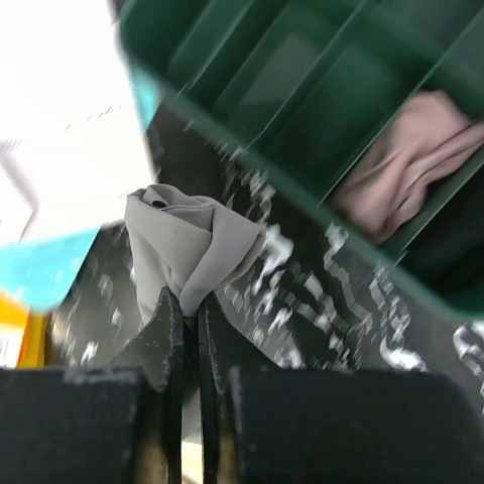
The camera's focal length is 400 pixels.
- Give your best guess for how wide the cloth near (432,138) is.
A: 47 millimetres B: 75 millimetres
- A
